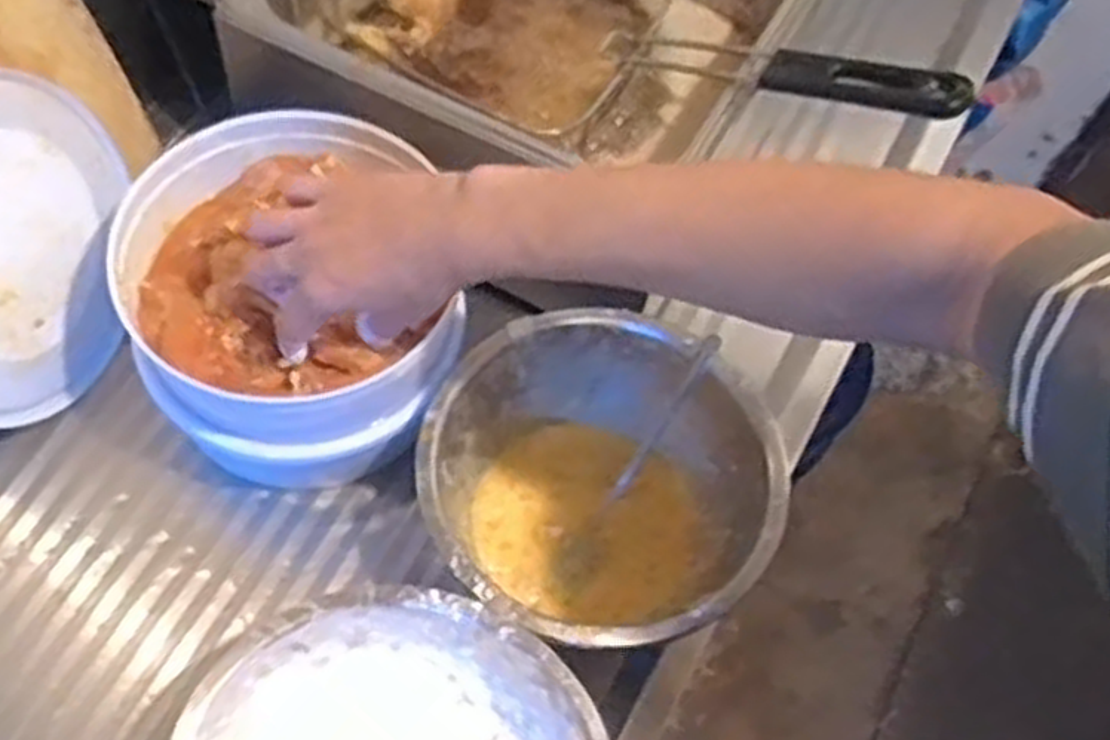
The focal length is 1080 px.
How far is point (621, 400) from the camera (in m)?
0.622
